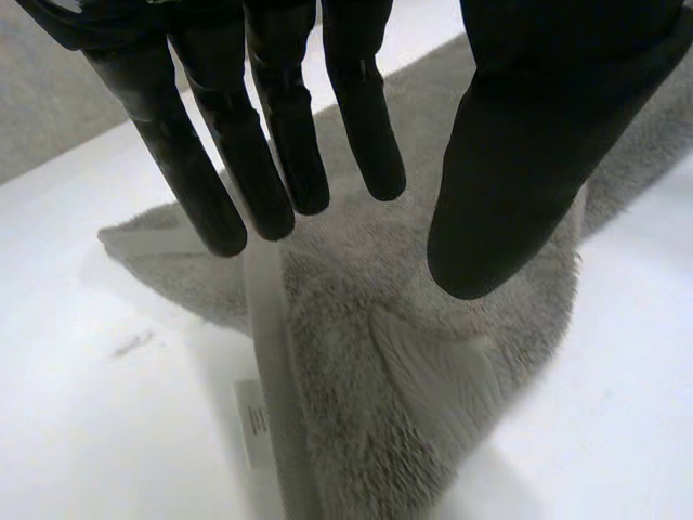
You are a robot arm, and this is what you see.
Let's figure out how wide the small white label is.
Roughly 0.014 metres.

